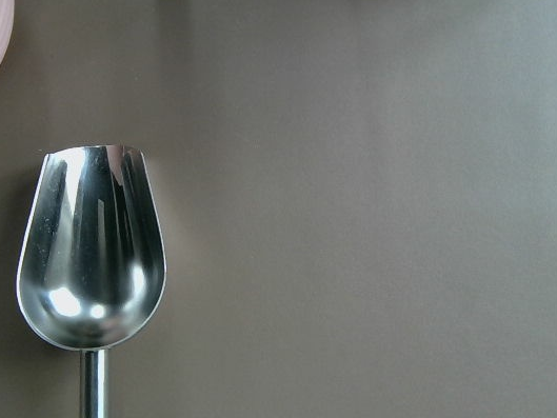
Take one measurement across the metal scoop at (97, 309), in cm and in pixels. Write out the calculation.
True span ≈ 8.6 cm
Edges: (17, 291), (146, 321)
Apparent span = √((146 − 17)² + (321 − 291)²) = 132 px
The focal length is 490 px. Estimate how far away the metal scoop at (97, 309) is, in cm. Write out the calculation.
Depth = focal length × true span ÷ apparent span = 490 × 8.6 ÷ 132 = 31.9 cm
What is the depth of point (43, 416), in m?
0.351
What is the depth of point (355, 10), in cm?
37.5
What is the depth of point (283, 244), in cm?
36.1
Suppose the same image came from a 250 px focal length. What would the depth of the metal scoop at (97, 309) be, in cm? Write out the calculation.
Depth = focal length × true span ÷ apparent span = 250 × 8.6 ÷ 132 = 16.3 cm
